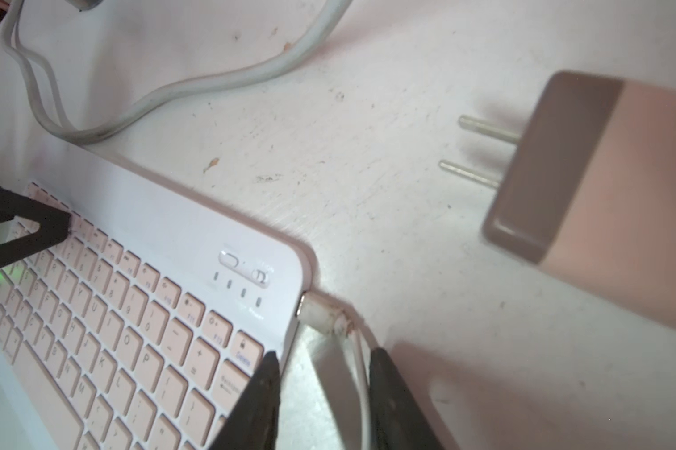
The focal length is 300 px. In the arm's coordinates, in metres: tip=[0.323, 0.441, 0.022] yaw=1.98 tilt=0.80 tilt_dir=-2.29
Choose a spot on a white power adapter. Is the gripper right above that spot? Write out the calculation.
White power adapter: at (609, 206)
Going straight down, the gripper lands at: (337, 361)
Gap right in the picture ≈ 0.070 m
Gap up in the picture ≈ 0.040 m
Picture right, in the arm's axes = (cos(yaw), sin(yaw)) = (cos(1.98), sin(1.98)) = (-0.398, 0.917)
Picture up, in the arm's axes = (-sin(yaw), cos(yaw)) = (-0.917, -0.398)
Move = gap right × picture right + gap up × picture up = 0.070 × (-0.398, 0.917) + 0.040 × (-0.917, -0.398) = (-0.065, 0.048) m
Target = tip + move = (0.323, 0.441) + (-0.065, 0.048) = (0.258, 0.489) m
Distance to move = √((-0.065)² + 0.048²) = 0.081 m
Lined up (within 0.02 m)? 0.081 ≥ 0.02, so no
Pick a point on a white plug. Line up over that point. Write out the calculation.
White plug: at (321, 313)
Going straight down, the gripper lands at: (337, 361)
Gap right in the picture ≈ -0.004 m
Gap up in the picture ≈ 0.014 m
Picture right, in the arm's axes = (cos(yaw), sin(yaw)) = (cos(1.98), sin(1.98)) = (-0.398, 0.917)
Picture up, in the arm's axes = (-sin(yaw), cos(yaw)) = (-0.917, -0.398)
Move = gap right × picture right + gap up × picture up = -0.004 × (-0.398, 0.917) + 0.014 × (-0.917, -0.398) = (-0.011, -0.009) m
Target = tip + move = (0.323, 0.441) + (-0.011, -0.009) = (0.312, 0.432) m
Distance to move = √((-0.011)² + (-0.009)²) = 0.014 m
Lined up before moving (within 0.02 m)? 0.014 < 0.02, so yes
